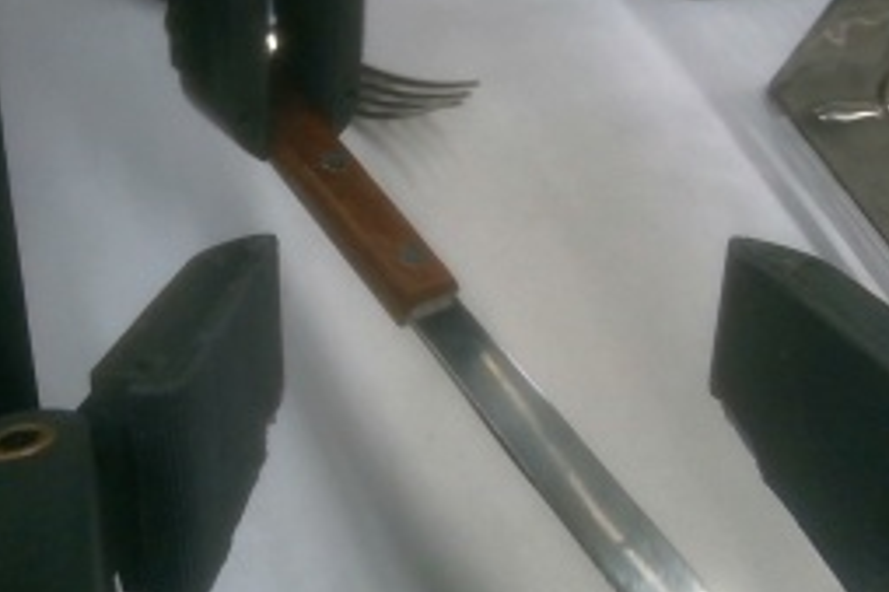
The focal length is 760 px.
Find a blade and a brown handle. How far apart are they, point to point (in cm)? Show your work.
Blade: pixel (488, 383), depth ≈ 13.7 cm
Brown handle: pixel (376, 239), depth ≈ 14.6 cm
Difference in the image plane ≈ 3.3 cm
Depth difference = 14.6 - 13.7 = 0.9 cm
Total distance = √(difference in the image plane² + depth difference²) = √(3.3² + 0.9²) = 3.4 cm
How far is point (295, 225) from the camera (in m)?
0.206
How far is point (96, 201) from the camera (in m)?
0.199
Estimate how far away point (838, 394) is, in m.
0.076
